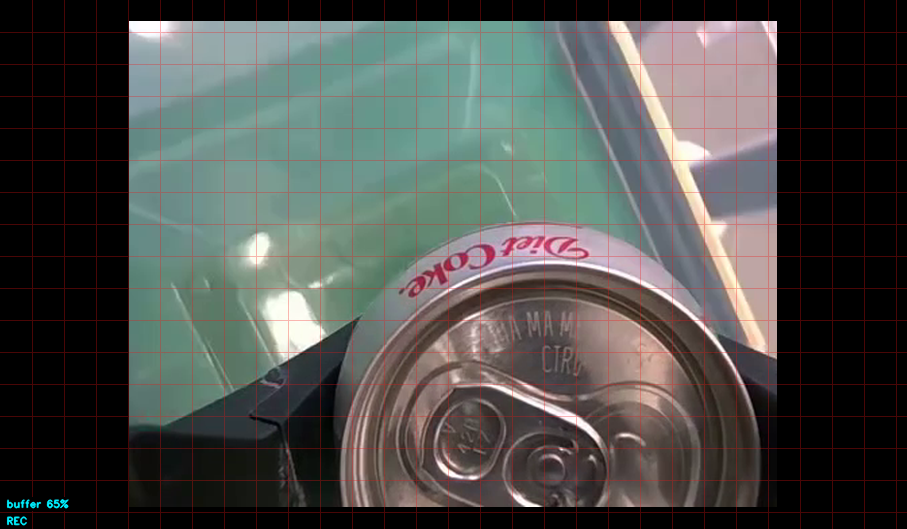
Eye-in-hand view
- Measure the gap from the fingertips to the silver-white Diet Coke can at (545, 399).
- ~48 millimetres
